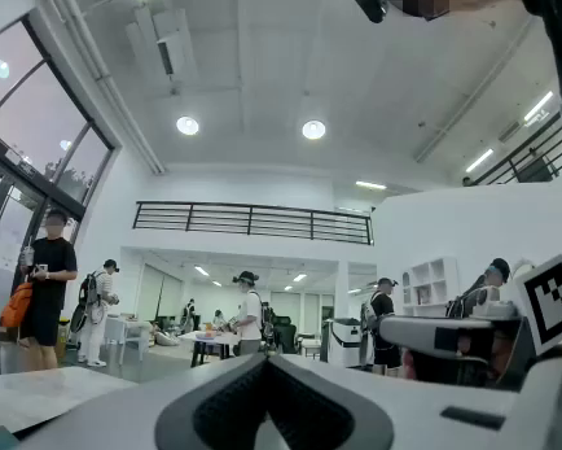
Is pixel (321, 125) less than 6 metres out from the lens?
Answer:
Yes.
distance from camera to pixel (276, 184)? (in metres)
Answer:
5.428 metres.
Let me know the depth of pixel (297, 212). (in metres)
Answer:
5.025 metres.
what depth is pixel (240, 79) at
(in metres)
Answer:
3.952 metres.
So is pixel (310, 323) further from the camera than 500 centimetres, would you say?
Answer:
Yes.
